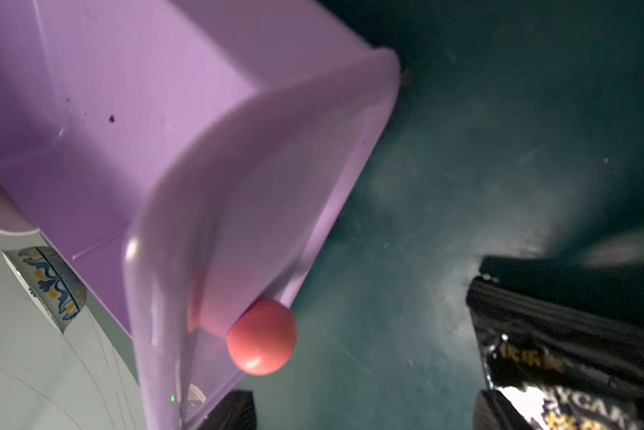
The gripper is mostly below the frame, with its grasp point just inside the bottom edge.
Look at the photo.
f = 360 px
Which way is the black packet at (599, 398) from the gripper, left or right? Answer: right
